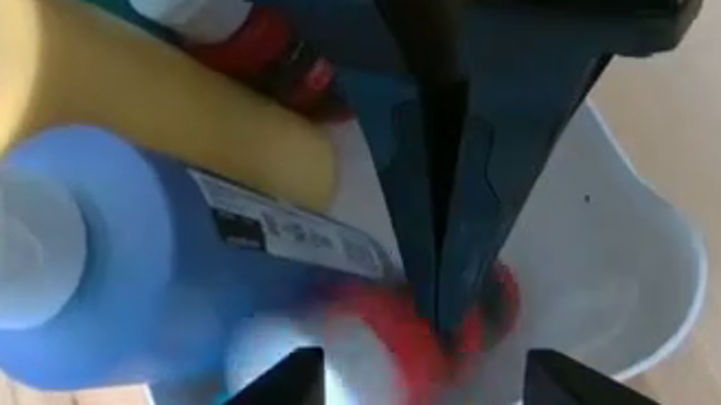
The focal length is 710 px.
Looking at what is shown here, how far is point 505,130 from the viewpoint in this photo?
0.378ft

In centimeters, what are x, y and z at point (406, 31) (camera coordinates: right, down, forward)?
(0.7, -2.7, 11.5)

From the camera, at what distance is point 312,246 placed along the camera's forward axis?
0.17 metres

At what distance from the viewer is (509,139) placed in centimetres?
11.6

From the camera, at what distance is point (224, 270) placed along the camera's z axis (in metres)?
0.14

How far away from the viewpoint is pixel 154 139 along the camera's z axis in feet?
0.54

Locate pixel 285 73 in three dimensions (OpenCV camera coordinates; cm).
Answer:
(-2.2, -3.8, 21.7)

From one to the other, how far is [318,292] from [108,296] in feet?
0.18

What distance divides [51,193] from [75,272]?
0.53 inches

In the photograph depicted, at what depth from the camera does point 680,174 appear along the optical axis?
0.23 metres

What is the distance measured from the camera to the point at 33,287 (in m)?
0.11

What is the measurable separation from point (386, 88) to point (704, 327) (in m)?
0.15

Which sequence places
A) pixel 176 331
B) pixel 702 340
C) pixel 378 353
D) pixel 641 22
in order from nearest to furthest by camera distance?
pixel 641 22
pixel 176 331
pixel 378 353
pixel 702 340

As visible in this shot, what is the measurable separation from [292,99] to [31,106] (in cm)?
10.3

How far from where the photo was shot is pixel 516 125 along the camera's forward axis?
0.11 meters

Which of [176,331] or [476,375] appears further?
[476,375]

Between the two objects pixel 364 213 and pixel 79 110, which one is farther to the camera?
pixel 364 213

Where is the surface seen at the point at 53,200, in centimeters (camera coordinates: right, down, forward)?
(-5.0, 0.0, 11.6)

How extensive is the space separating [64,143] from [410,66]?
0.06m

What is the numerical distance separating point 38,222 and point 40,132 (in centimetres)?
3.0

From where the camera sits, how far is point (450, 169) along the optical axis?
0.13 meters

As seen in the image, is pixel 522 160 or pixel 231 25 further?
pixel 231 25

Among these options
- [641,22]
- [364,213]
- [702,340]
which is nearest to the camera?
[641,22]
